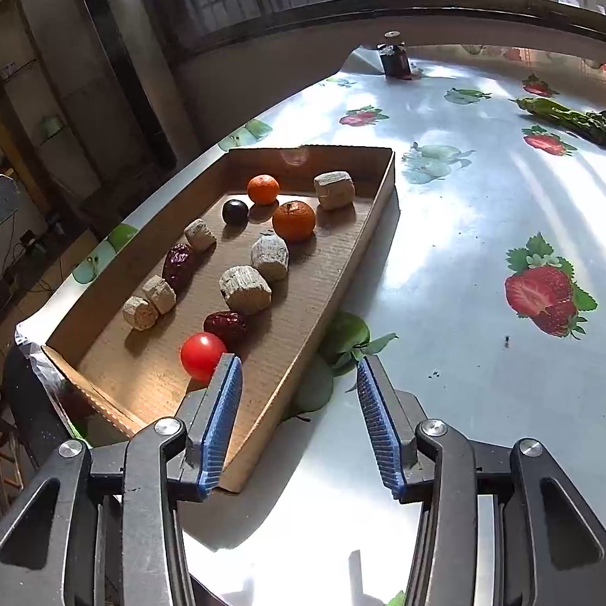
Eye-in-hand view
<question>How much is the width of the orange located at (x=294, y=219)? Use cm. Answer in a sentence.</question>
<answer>To fit around the orange located at (x=294, y=219), the fingers should spread 3.5 centimeters.</answer>
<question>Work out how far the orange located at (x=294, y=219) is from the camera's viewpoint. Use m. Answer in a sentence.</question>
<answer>The z-distance from the camera to the orange located at (x=294, y=219) is 0.261 meters.</answer>
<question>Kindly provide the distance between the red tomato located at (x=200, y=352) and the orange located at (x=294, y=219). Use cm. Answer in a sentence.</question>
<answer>The orange located at (x=294, y=219) lies at a distance from the red tomato located at (x=200, y=352) of about 12.7 centimeters.</answer>
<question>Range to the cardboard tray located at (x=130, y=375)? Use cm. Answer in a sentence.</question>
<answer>From the viewpoint of this photo, the cardboard tray located at (x=130, y=375) is 22.3 centimeters away.</answer>
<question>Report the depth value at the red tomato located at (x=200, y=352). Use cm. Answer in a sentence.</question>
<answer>Relative to the camera, the red tomato located at (x=200, y=352) sits at a depth of 19.0 centimeters.</answer>
